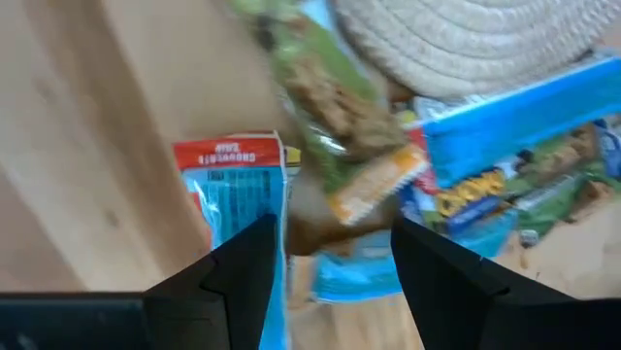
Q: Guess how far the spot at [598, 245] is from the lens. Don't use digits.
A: Twenty-four centimetres
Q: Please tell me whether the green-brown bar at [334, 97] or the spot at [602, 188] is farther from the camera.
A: The spot at [602, 188]
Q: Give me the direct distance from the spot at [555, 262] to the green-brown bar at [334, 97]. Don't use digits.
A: Twenty-two centimetres
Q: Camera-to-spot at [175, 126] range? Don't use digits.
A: Eleven centimetres
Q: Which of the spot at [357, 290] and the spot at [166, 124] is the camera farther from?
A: The spot at [357, 290]
